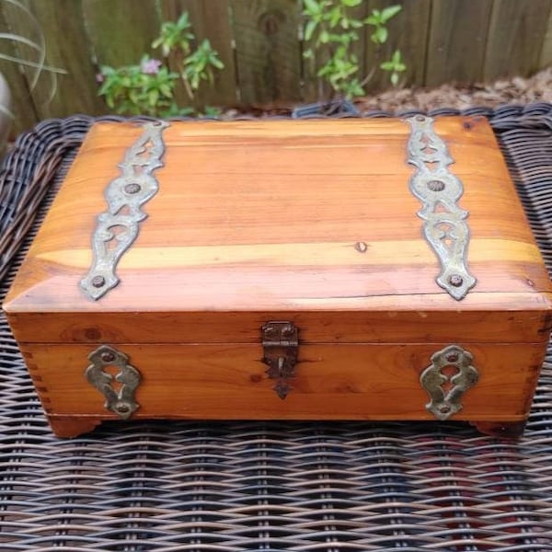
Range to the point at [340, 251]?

59.5 centimetres

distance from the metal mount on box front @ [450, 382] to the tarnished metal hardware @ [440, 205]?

10.2 centimetres

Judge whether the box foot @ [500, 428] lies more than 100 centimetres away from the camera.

no

